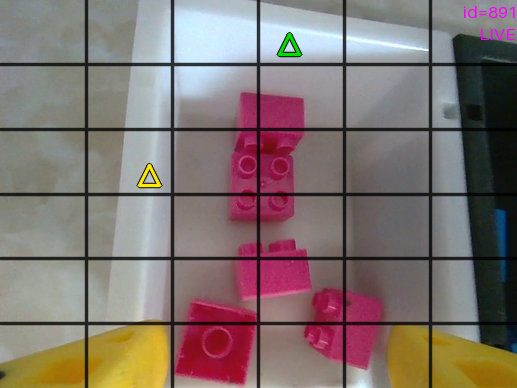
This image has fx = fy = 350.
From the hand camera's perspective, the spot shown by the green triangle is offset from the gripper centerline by 2.9 inches up.
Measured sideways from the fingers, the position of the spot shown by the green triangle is 0.2 inches to the right.
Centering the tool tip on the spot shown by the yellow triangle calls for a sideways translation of 1.6 inches to the left.
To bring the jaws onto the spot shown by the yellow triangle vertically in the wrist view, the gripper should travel 1.4 inches up.
